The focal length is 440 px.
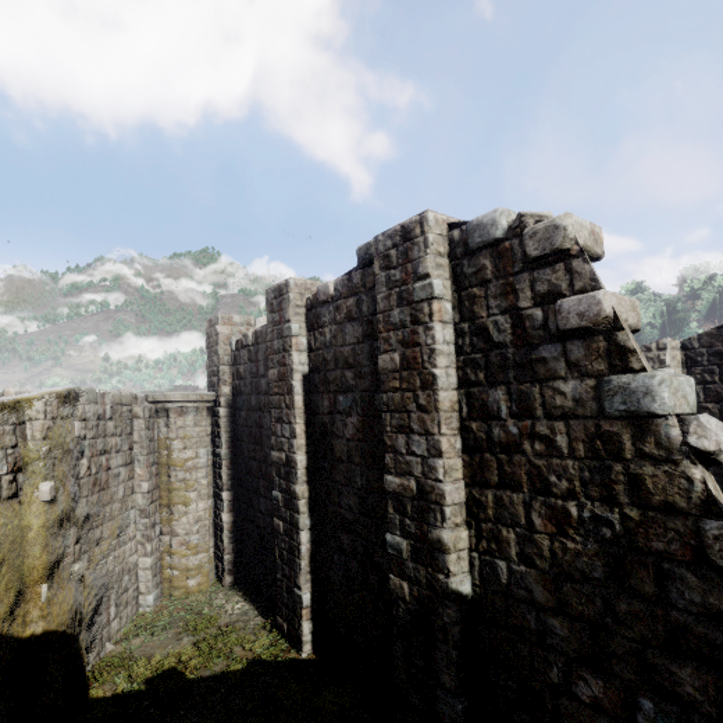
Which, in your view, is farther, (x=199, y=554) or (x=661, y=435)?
(x=199, y=554)

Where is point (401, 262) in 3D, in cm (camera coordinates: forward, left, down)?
(723, -60, -156)

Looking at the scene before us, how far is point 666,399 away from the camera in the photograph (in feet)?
15.3

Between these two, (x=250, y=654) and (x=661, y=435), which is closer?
(x=661, y=435)

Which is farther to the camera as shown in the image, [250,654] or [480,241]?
[250,654]

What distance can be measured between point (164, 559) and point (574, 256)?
1334 cm

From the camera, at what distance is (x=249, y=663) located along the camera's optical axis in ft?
29.1

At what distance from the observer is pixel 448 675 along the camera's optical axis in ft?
20.2

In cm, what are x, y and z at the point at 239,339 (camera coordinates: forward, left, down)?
(1364, 380, -66)

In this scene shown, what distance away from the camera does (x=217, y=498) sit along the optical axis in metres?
13.9

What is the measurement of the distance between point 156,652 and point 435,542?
8.03m

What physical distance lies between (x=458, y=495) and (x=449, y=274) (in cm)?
329

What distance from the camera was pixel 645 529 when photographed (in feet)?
15.6

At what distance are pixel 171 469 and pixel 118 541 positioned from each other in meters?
2.60

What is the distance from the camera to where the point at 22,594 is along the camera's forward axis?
7038mm

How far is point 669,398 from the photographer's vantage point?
4665 mm

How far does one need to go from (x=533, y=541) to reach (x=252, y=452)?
28.9ft

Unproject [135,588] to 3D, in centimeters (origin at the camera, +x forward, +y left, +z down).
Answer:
(1167, 635, 637)

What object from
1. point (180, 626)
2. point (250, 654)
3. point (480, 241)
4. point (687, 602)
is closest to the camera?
point (687, 602)

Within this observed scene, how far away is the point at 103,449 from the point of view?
33.8 ft

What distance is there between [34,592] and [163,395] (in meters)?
6.52

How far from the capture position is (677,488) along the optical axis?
4559 millimetres

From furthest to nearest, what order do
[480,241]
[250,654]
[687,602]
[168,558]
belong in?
1. [168,558]
2. [250,654]
3. [480,241]
4. [687,602]
